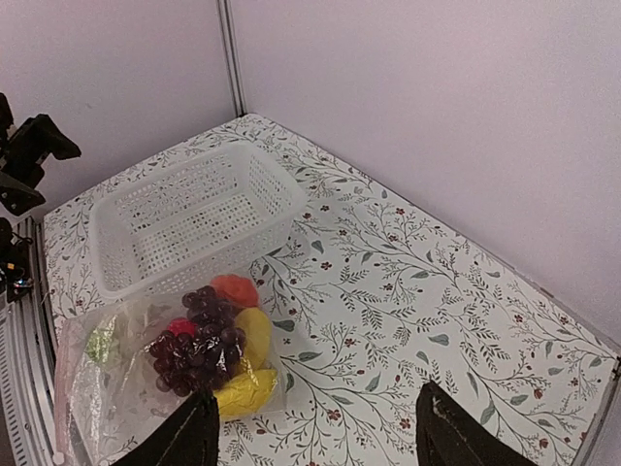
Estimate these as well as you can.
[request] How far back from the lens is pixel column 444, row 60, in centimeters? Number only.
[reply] 44.0
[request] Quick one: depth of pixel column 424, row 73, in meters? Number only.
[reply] 0.482
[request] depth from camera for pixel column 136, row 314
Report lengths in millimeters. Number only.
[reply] 389
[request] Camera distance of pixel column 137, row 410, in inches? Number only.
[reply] 13.3
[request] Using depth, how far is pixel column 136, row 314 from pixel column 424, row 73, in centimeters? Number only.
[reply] 56.7
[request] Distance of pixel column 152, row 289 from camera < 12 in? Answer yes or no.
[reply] No
